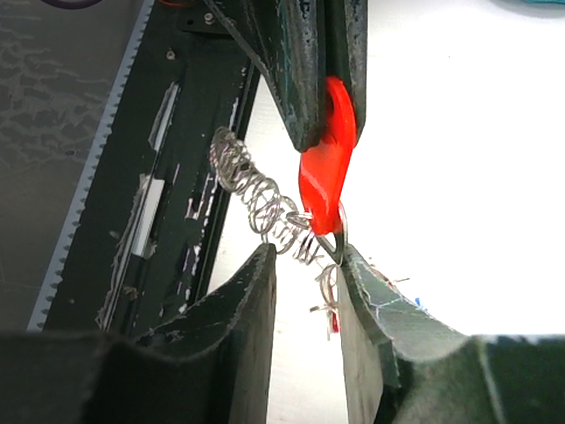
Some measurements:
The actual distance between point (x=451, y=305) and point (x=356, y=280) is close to 27.1 cm.
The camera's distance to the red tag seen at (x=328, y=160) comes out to 11.1 cm.
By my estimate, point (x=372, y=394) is 6.6 cm from the camera.
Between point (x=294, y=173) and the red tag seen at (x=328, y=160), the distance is 28.8 cm.
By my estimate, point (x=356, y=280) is 10.7 cm from the camera.
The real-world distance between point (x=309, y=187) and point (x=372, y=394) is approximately 6.7 cm.
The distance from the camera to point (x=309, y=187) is 12.4 cm.
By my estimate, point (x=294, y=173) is 39.9 cm from the camera.
